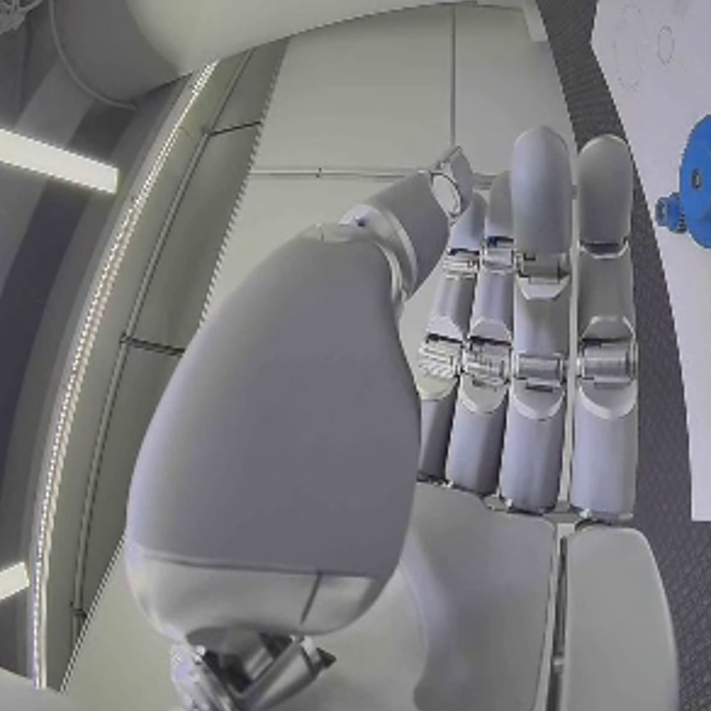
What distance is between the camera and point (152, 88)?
5.103 ft

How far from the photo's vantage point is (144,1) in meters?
1.00

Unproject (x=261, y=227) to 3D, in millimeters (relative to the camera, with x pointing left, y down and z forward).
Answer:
(393, -413, 1298)

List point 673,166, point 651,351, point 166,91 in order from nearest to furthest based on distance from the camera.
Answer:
1. point 673,166
2. point 651,351
3. point 166,91

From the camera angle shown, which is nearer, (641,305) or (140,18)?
(641,305)

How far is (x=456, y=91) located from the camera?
1140 millimetres

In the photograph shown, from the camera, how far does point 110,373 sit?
1.80m

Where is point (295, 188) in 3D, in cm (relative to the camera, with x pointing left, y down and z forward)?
(25.8, -55.5, 130.8)

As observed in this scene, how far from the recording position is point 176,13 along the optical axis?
1081 millimetres

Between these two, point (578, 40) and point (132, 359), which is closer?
point (578, 40)

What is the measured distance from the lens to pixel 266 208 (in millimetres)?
1314

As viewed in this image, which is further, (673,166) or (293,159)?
(293,159)

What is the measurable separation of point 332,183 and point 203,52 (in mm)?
962

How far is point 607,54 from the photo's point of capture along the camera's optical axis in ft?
0.67

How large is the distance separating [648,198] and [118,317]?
7.815ft

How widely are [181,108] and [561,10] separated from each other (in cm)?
202.5

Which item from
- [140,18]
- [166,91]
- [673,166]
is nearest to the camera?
[673,166]

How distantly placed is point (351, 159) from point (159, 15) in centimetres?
115.4

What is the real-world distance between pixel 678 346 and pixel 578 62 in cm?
31.4

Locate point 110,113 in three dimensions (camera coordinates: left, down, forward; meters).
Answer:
(1.760, -1.267, 1.703)

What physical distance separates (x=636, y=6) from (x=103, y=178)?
178.8 centimetres

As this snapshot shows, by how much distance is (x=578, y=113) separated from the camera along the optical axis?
315 millimetres

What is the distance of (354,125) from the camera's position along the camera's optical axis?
1296 millimetres
